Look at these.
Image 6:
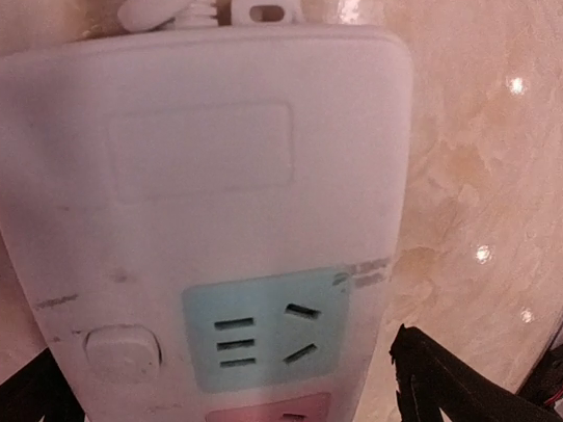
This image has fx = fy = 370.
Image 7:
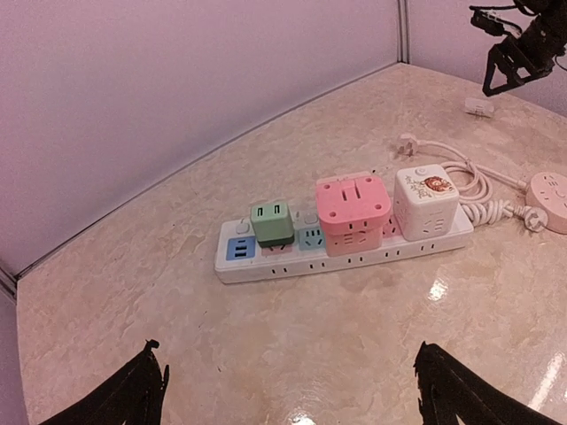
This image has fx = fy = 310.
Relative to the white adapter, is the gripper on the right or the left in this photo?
Left
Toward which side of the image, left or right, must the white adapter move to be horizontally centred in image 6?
Right
